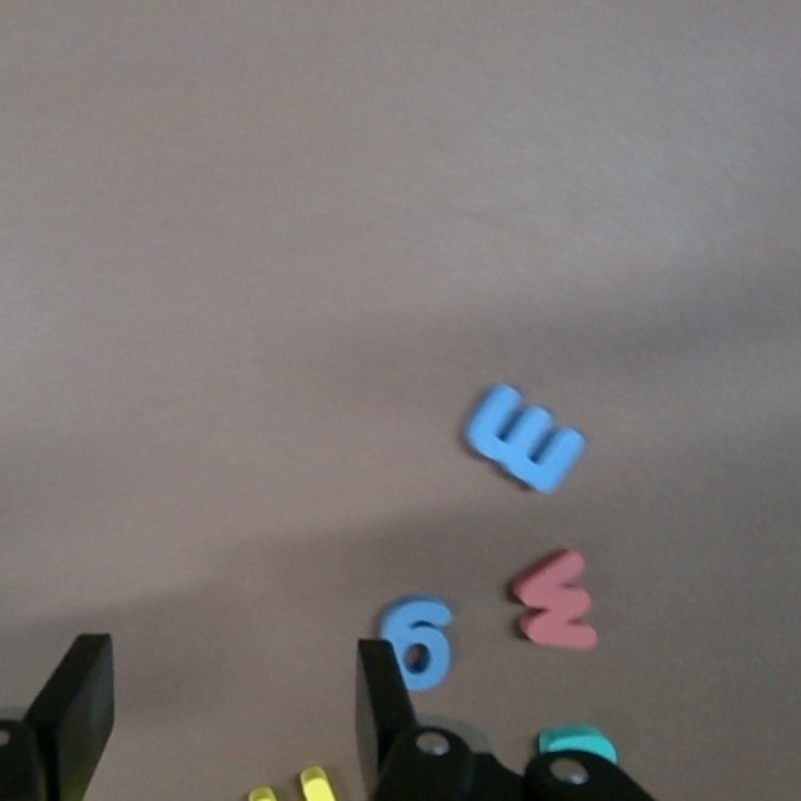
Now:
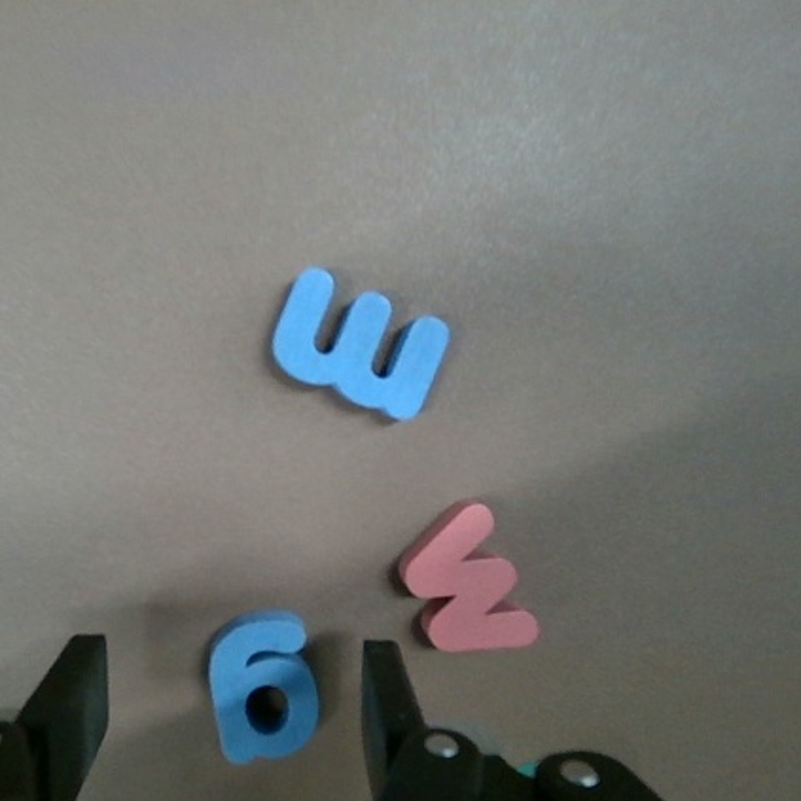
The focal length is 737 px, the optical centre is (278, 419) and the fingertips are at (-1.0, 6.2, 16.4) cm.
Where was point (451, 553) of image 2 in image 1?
[551, 580]
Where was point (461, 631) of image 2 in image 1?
[546, 632]
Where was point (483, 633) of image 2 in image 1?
[561, 636]
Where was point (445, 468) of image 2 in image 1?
[559, 526]
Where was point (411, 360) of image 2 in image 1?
[553, 455]
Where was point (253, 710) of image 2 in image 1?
[407, 657]
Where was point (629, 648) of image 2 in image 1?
[650, 664]
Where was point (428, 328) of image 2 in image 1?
[571, 438]
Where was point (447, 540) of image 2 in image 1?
[550, 571]
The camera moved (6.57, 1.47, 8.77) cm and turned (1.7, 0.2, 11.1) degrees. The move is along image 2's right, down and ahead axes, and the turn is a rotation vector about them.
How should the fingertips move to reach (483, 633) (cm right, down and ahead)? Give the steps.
Same point in image 1: (561, 636)
Lens distortion: small
With the camera's turn undone = (561, 636) rotated by (-1.7, -0.2, -11.1) degrees = (599, 601)
Disparity in x = 599 - 483 = 116 px
Pixels from centre = 599 - 278 = 321 px
Depth = (focal length × move right - pixels from centre × move ahead) / disparity = (737 × 6.57 - 321 × 8.77) / 116 = (4842.09 - 2815.17) / 116 = 2026.92 / 116 = 17.5 cm
Right of the camera = (x - centre x) × depth / focal length = (483 - 278) × 17.5 / 737 = 4.9 cm
Down from the camera = (y - centre y) × depth / focal length = (633 - 419) × 17.5 / 737 = 5.1 cm
From the fingertips = (right, down, depth) - fingertips = (4.9, 5.1, 17.5) - (-1.0, 6.2, 16.4) = (5.9, -1.1, 1.1) cm
Between the fingers? no
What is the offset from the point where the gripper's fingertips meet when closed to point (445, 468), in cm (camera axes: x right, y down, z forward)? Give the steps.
Same point in image 1: (559, 526)
Lens distortion: small
With the camera's turn undone = (559, 526) rotated by (-1.7, -0.2, -11.1) degrees = (575, 492)
Disparity in x = 575 - 445 = 130 px
Pixels from centre = 575 - 278 = 297 px
Depth = (focal length × move right - pixels from centre × move ahead) / disparity = (737 × 6.57 - 297 × 8.77) / 130 = (4842.09 - 2604.69) / 130 = 2237.4 / 130 = 17.2 cm
Right of the camera = (x - centre x) × depth / focal length = (445 - 278) × 17.2 / 737 = 3.9 cm
Down from the camera = (y - centre y) × depth / focal length = (468 - 419) × 17.2 / 737 = 1.1 cm
From the fingertips = (right, down, depth) - fingertips = (3.9, 1.1, 17.2) - (-1.0, 6.2, 16.4) = (4.9, -5.1, 0.8) cm
Between the fingers? no
